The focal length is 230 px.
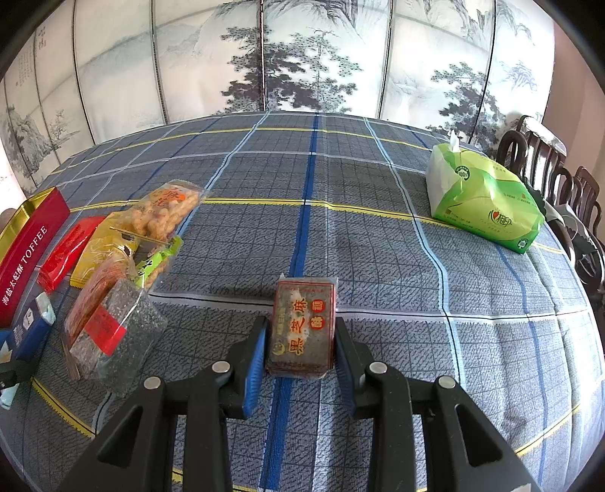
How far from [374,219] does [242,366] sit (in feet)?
0.534

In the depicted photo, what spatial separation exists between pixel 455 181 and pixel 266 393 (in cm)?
22.1

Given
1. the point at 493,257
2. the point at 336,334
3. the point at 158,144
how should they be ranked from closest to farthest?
the point at 336,334 → the point at 493,257 → the point at 158,144

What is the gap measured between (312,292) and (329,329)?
0.021 m

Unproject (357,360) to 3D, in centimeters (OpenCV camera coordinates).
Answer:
(2.3, 3.7, 8.0)

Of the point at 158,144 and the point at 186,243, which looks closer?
the point at 186,243

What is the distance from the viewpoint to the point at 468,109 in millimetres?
682

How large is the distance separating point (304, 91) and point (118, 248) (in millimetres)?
918

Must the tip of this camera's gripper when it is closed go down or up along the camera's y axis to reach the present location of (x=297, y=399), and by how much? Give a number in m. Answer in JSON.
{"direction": "down", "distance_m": 0.032}

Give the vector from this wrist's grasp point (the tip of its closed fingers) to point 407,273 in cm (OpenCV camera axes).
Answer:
(7.7, -2.9, 2.4)

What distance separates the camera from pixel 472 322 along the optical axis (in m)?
0.125

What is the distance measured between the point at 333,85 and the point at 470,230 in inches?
34.12

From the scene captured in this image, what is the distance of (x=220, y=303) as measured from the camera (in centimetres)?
13.8

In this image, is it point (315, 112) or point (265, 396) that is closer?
point (265, 396)

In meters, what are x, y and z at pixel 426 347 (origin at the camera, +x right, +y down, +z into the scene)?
(0.076, 0.050, 0.116)

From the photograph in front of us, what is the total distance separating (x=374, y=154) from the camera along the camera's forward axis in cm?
28.9

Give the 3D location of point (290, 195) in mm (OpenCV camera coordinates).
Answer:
(-7, -62, 212)

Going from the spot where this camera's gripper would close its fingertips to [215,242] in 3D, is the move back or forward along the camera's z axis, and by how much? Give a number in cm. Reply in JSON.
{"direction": "forward", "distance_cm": 4.3}

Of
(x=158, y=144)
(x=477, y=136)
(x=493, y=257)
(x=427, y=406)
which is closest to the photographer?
(x=427, y=406)

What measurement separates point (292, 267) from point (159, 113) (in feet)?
3.780

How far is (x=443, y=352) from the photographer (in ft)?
0.370

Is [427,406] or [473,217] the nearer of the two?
[427,406]

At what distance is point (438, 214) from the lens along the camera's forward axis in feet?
0.633

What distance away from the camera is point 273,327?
0.347ft

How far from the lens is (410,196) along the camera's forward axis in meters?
0.222

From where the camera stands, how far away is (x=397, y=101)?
0.762 meters

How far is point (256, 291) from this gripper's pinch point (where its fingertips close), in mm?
36
